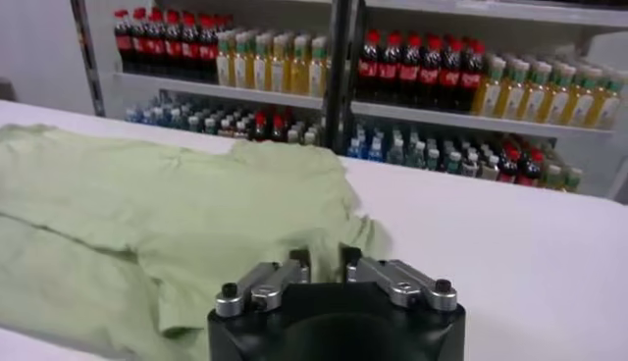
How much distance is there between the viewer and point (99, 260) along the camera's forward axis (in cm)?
28.7

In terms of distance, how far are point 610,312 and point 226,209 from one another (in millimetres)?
386

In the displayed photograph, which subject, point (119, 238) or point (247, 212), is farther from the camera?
point (247, 212)

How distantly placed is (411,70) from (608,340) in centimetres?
101.0

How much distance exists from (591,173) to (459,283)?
1.283 metres

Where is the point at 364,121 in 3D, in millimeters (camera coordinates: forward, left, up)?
(1414, -203, 274)

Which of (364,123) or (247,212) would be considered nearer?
(247,212)

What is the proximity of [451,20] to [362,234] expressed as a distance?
1.257m

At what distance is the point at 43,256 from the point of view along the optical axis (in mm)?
288

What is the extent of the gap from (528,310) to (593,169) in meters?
1.263

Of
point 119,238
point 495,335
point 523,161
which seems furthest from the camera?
point 523,161

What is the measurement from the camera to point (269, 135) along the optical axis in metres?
1.315

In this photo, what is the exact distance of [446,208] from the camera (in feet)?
1.369

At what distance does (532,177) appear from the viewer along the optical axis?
1.167 m

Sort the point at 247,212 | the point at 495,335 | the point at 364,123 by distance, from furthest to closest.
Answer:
1. the point at 364,123
2. the point at 247,212
3. the point at 495,335

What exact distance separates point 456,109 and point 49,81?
7.986ft

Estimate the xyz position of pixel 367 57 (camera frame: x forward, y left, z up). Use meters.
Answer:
(1.121, -0.172, 0.439)

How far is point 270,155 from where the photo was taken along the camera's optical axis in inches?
19.93

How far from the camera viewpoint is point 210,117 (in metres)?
1.378

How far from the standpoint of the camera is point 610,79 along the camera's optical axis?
3.377 feet

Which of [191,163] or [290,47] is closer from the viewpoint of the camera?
[191,163]

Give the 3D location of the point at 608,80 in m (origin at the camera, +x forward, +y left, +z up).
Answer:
(1.031, -0.929, 0.330)

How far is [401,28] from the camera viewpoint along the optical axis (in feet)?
4.257
